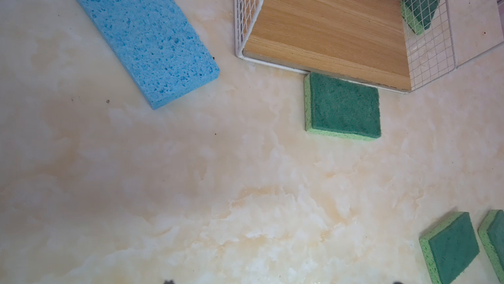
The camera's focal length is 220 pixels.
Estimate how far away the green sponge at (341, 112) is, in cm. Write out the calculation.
Actual size ≈ 7.5 cm
Opposite edges: (338, 136), (346, 81)
Size in pixels = √((346 − 338)² + (136 − 81)²) = 56 px
Depth = focal length × actual size / size in pixels = 220 × 7.5 / 56 = 29.5 cm
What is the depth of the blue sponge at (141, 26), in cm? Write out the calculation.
Actual size ≈ 7.5 cm
Opposite edges: (110, 47), (175, 4)
Size in pixels = √((175 − 110)² + (47 − 4)²) = 78 px
Depth = focal length × actual size / size in pixels = 220 × 7.5 / 78 = 21.2 cm
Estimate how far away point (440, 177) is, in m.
0.394
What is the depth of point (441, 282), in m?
0.331
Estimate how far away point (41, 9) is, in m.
0.191
